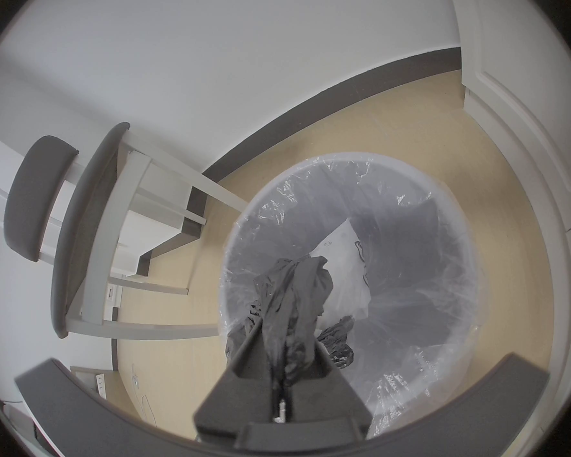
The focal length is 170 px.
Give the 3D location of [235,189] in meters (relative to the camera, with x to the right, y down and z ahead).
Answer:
(-0.215, -0.169, 0.683)

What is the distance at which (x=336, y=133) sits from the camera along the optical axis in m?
0.48

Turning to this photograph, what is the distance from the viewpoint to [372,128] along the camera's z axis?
0.41 meters

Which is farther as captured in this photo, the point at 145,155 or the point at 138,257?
the point at 138,257

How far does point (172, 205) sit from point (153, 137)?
300mm

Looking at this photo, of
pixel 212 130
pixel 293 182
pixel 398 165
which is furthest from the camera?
pixel 212 130

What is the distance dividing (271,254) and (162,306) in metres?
0.95

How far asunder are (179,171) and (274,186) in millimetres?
238

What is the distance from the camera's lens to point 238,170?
28.37 inches

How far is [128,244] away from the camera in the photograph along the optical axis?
780 mm

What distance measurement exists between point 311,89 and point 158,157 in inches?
19.17

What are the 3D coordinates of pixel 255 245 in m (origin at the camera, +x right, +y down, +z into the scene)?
(-0.038, 0.021, 0.206)

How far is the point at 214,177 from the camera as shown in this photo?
2.514ft

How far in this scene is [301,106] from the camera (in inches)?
19.20

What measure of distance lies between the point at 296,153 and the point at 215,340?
696 millimetres

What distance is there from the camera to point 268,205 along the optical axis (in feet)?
0.65

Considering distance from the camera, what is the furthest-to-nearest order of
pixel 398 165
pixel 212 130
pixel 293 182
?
pixel 212 130, pixel 293 182, pixel 398 165

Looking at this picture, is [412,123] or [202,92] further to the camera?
[202,92]

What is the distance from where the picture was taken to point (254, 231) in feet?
0.67

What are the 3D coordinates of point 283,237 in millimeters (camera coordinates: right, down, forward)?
(-2, 12, 218)

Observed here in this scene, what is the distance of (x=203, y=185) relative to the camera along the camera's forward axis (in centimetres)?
34.3

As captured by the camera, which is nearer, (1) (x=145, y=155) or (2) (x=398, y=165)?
(2) (x=398, y=165)

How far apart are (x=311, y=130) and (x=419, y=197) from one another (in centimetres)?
54.4
